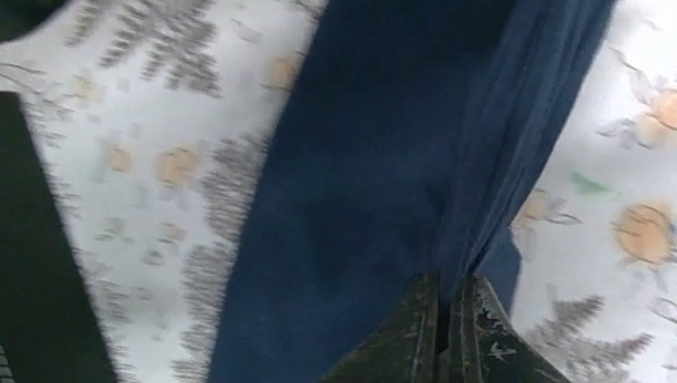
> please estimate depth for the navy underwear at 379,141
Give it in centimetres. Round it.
23 centimetres.
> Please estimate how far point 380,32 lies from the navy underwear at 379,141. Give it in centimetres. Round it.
4 centimetres.
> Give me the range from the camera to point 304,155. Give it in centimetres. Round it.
24 centimetres.
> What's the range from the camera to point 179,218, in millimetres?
268 millimetres.
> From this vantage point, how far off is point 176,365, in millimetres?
275 millimetres.
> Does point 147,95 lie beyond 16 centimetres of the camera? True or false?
True.
